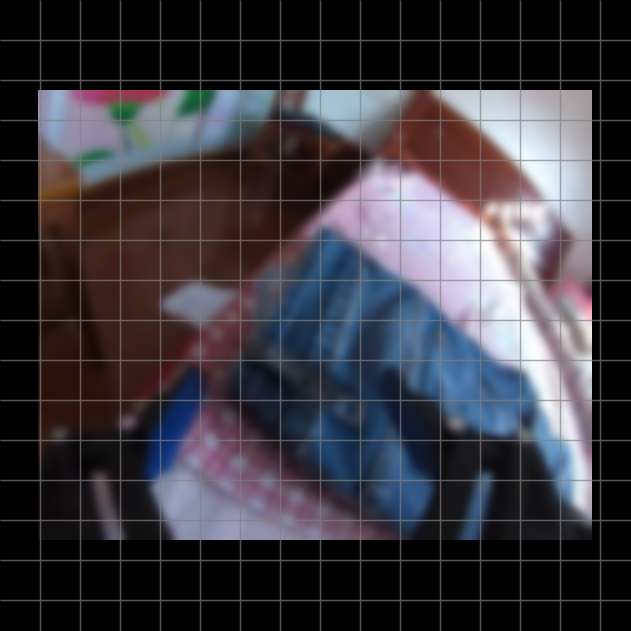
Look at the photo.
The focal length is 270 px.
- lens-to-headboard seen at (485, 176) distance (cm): 140
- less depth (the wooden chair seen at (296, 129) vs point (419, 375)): point (419, 375)
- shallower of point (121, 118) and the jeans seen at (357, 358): jeans seen at (357, 358)
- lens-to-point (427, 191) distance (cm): 101
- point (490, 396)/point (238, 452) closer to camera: point (238, 452)
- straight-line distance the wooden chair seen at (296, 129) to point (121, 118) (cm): 77
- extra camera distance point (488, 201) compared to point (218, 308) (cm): 135
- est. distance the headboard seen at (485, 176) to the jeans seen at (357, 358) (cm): 200
